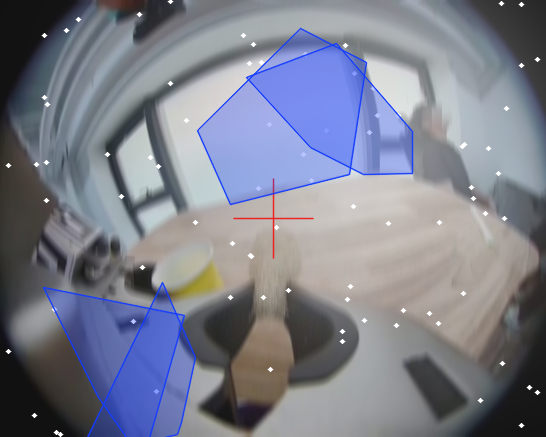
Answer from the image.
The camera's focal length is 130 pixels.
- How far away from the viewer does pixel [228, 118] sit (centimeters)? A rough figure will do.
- In this image, the depth of pixel [228, 118] is roughly 76 centimetres.
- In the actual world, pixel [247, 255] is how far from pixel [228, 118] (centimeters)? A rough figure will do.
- The estimated distance from pixel [228, 118] to pixel [247, 255] is 98 centimetres.
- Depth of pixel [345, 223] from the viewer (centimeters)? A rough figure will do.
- The camera is separated from pixel [345, 223] by 26 centimetres.
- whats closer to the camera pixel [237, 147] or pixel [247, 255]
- Between pixel [247, 255] and pixel [237, 147], the nearer to the camera turns out to be pixel [247, 255].
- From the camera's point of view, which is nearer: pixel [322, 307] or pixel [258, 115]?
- Comparing how far pixel [322, 307] and pixel [258, 115] are from the camera, the nearer is pixel [322, 307].
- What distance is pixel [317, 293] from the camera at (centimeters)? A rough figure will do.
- The estimated depth of pixel [317, 293] from the camera is 8 centimetres.
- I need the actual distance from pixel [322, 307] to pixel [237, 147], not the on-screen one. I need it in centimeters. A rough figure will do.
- In the real scene, pixel [322, 307] and pixel [237, 147] are separated by 102 centimetres, point to point.
